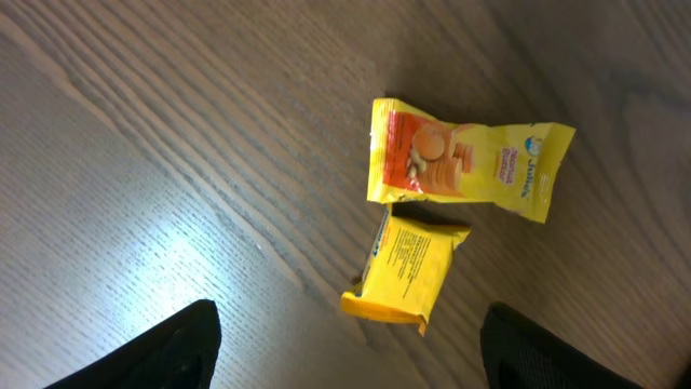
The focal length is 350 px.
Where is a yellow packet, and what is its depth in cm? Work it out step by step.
Pixel: (443, 162)
Endpoints: (371, 148), (554, 176)
Span in the image = √((554 − 371)² + (176 − 148)²) = 185 px
True span ≈ 11.8 cm
Distance from the camera = focal length × true span ÷ span in the image = 350 × 11.8 ÷ 185 = 22.3 cm
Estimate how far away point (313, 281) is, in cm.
24.6
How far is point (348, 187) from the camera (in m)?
0.239
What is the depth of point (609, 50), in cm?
23.8
